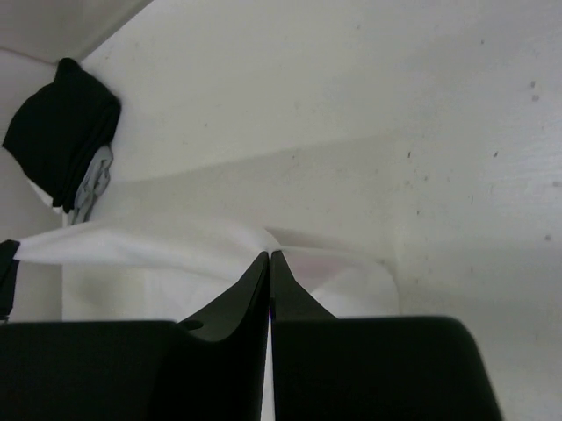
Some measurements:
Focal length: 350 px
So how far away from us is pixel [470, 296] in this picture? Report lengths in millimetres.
Roughly 212 mm from the viewpoint.
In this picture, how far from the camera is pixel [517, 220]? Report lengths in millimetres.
Maybe 197 mm.
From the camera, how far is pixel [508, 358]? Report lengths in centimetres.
Estimated at 19.8 cm.
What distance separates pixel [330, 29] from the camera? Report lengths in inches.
Approximately 11.1 in.
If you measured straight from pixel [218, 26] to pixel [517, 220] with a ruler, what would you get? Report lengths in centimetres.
It's about 34.5 cm.
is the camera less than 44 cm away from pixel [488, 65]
Yes.
